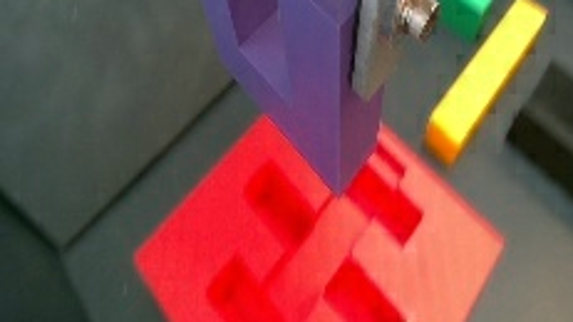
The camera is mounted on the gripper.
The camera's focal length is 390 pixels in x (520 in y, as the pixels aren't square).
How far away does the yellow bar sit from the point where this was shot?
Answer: 0.425 meters
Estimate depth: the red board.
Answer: 0.325 meters
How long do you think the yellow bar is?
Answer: 0.208 meters
